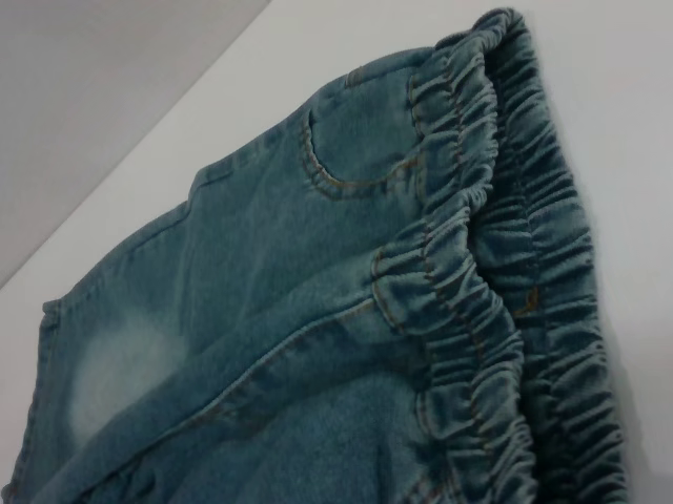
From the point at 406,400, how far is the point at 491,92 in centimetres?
12.5

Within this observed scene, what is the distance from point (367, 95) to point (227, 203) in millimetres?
124

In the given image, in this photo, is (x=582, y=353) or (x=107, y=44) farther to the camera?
(x=107, y=44)

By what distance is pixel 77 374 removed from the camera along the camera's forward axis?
0.506m

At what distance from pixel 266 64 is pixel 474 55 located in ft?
0.715

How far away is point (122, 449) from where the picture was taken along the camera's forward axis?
0.361 metres

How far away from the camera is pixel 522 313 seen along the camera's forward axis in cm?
22.9

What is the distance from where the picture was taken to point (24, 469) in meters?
0.519

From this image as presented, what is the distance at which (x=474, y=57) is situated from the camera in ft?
0.830

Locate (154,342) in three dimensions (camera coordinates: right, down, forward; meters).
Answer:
(-0.126, 0.059, 0.425)

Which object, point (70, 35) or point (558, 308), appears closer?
point (558, 308)

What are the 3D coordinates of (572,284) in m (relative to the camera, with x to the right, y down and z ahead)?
(0.080, 0.010, 0.222)

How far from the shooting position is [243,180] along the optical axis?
1.280 ft

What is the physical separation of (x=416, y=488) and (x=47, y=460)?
0.373m

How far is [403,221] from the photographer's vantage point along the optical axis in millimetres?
276

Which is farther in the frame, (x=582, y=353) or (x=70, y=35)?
(x=70, y=35)

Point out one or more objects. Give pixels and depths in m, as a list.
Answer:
- darker grey plane (95, 95): 0.515 m

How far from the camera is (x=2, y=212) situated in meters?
0.643
